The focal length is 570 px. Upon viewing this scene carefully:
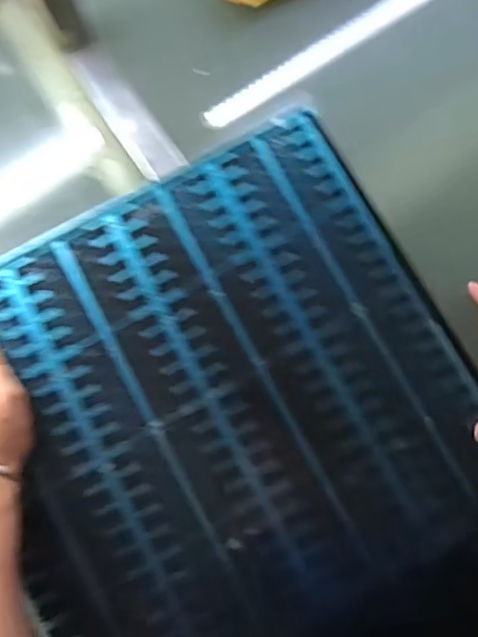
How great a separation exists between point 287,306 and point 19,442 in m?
0.22

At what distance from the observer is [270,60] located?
2.007ft

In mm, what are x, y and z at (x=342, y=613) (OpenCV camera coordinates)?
(76, 216, 422)

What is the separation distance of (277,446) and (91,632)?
0.18 metres

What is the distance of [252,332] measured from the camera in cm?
44.1

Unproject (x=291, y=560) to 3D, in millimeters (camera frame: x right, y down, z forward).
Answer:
(39, 178, 425)

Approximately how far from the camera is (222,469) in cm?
43.0

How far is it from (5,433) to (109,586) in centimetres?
13.4

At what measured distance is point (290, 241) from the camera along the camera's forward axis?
45.0 cm

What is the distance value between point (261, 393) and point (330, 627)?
17.6 centimetres

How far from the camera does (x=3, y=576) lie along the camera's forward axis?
371 mm

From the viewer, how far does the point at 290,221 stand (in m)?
0.45

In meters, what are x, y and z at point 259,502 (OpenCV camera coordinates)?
(0.016, 0.137, 0.427)

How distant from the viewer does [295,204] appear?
45.4 centimetres

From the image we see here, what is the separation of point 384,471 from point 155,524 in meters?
0.17

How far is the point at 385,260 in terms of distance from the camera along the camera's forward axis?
0.45m

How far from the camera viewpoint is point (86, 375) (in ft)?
1.45

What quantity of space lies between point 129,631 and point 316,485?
168mm
